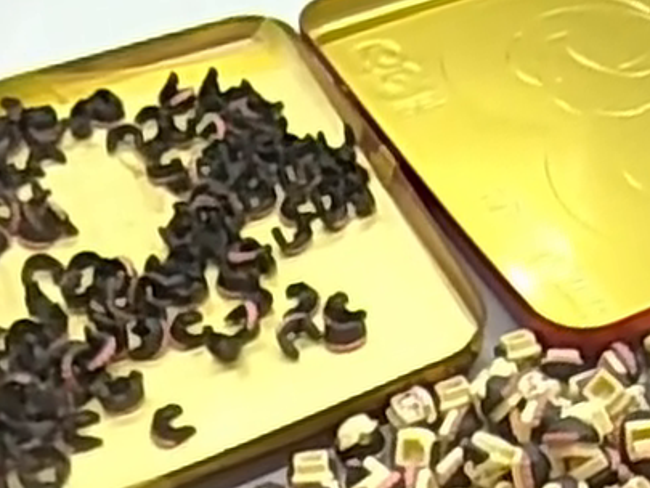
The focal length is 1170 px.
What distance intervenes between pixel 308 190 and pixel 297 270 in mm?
43

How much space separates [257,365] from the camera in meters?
0.422

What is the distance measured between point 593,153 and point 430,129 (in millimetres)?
71

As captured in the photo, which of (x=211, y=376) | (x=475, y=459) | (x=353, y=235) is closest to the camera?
(x=475, y=459)

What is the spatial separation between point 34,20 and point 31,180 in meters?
0.174

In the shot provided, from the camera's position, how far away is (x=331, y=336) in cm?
42.5

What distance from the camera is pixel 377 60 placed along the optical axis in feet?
1.823

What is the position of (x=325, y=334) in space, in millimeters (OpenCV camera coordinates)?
(0, 33, 426)

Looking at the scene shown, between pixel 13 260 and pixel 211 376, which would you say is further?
pixel 13 260

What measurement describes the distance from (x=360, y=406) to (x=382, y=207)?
110 millimetres

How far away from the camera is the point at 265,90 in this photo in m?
0.541

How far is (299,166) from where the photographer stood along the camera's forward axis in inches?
19.39

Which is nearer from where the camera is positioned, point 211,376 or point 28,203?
point 211,376

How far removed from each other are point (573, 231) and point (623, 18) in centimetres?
14.5

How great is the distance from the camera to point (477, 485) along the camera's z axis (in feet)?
1.169

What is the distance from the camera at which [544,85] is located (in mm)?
532

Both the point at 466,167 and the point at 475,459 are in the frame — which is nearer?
the point at 475,459

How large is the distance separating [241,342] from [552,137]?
17.1 centimetres

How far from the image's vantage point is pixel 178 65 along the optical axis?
0.557 m

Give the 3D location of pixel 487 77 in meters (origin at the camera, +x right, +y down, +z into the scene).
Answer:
(0.075, -0.076, 0.542)

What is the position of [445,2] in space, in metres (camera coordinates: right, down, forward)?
(0.060, -0.117, 0.585)

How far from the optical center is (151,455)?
395mm

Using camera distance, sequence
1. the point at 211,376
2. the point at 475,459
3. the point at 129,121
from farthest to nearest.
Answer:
the point at 129,121
the point at 211,376
the point at 475,459
